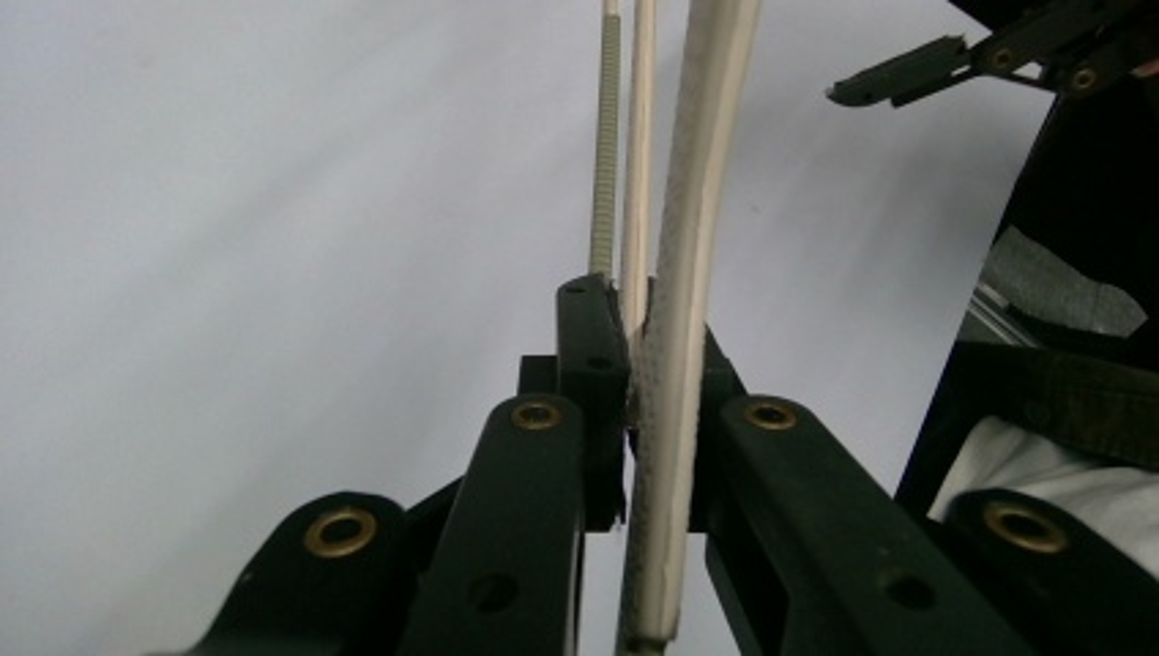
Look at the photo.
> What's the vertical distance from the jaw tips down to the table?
0.120m
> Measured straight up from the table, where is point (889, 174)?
0.000m
